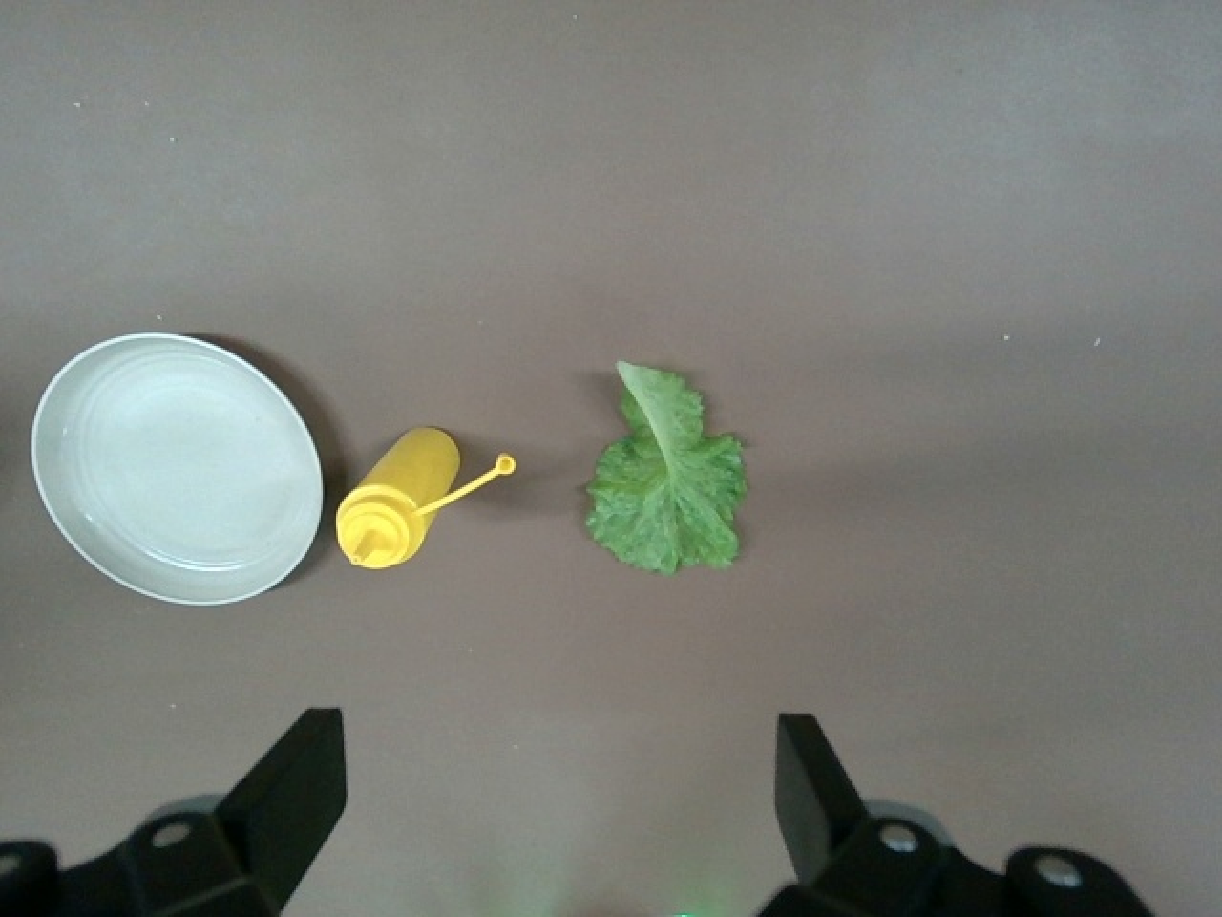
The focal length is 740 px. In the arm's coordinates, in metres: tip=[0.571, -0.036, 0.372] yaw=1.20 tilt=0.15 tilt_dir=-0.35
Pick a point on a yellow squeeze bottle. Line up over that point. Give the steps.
Yellow squeeze bottle: pixel (384, 520)
Where the gripper would land: (593, 406)
Gap right in the picture: about -0.107 m
Gap up in the picture: about -0.030 m
Picture right, in the arm's axes = (cos(yaw), sin(yaw)) = (cos(1.20), sin(1.20)) = (0.362, 0.932)
Picture up, in the arm's axes = (-sin(yaw), cos(yaw)) = (-0.932, 0.362)
Move = gap right * picture right + gap up * picture up = -0.107 * (0.362, 0.932) + (-0.030) * (-0.932, 0.362) = (-0.011, -0.111) m
New position = tip + move = (0.571, -0.036) + (-0.011, -0.111) = (0.560, -0.147) m
Distance to move = sqrt((-0.011)^2 + (-0.111)^2) = 0.112 m
Lined up before moving (within 0.02 m)? 0.112 >= 0.02, so no
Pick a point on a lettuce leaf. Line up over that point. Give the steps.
Lettuce leaf: pixel (669, 488)
Where the gripper would land: (593, 406)
Gap right in the picture: about 0.052 m
Gap up in the picture: about -0.054 m
Picture right, in the arm's axes = (cos(yaw), sin(yaw)) = (cos(1.20), sin(1.20)) = (0.362, 0.932)
Picture up, in the arm's axes = (-sin(yaw), cos(yaw)) = (-0.932, 0.362)
Move = gap right * picture right + gap up * picture up = 0.052 * (0.362, 0.932) + (-0.054) * (-0.932, 0.362) = (0.069, 0.029) m
New position = tip + move = (0.571, -0.036) + (0.069, 0.029) = (0.640, -0.007) m
Distance to move = sqrt(0.069^2 + 0.029^2) = 0.075 m
Lined up before moving (within 0.02 m)? 0.075 >= 0.02, so no
